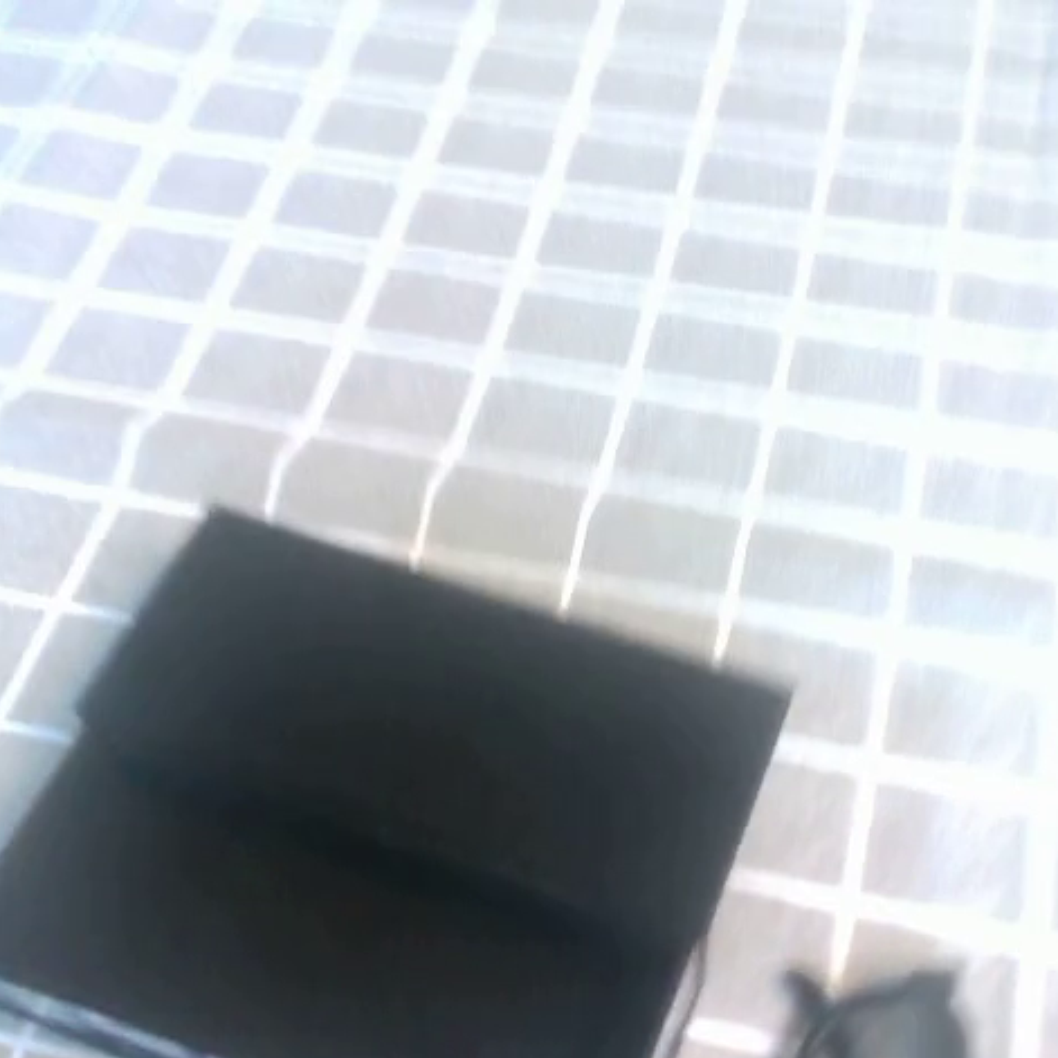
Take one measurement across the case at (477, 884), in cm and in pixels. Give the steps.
Physical size ≈ 16.7 cm
Opposite edges: (65, 756), (704, 956)
Apparent size = √((704 − 65)² + (956 − 756)²) = 670 px
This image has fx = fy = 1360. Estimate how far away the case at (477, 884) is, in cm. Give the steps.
Depth = focal length × physical size ÷ apparent size = 1360 × 16.7 ÷ 670 = 33.9 cm
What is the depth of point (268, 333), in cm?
47.2
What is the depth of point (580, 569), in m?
0.420
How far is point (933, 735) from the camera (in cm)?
39.0
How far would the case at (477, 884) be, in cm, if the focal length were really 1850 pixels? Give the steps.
Depth = focal length × physical size ÷ apparent size = 1850 × 16.7 ÷ 670 = 46.1 cm
